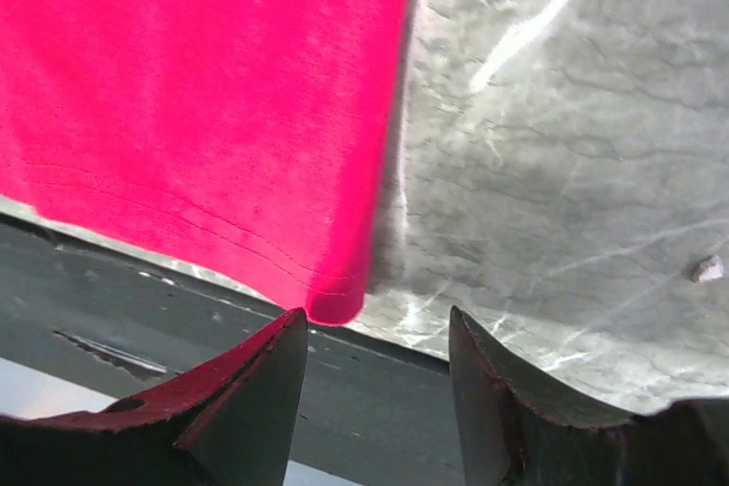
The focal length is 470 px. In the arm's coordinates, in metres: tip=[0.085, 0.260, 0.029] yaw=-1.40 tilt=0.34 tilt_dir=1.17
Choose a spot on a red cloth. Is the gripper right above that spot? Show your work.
Red cloth: at (195, 121)
Spot straight below the gripper: (393, 282)
Gap right in the picture: about -0.059 m
Gap up in the picture: about 0.054 m
Picture right, in the arm's axes = (cos(yaw), sin(yaw)) = (cos(-1.40), sin(-1.40)) = (0.170, -0.985)
Picture up, in the arm's axes = (-sin(yaw), cos(yaw)) = (0.985, 0.170)
Move = gap right * picture right + gap up * picture up = -0.059 * (0.170, -0.985) + 0.054 * (0.985, 0.170) = (0.043, 0.067) m
Goal = tip + move = (0.085, 0.260) + (0.043, 0.067) = (0.128, 0.327) m
Length of the move = sqrt(0.043^2 + 0.067^2) = 0.080 m
Lined up (within 0.02 m)? 0.080 >= 0.02, so no
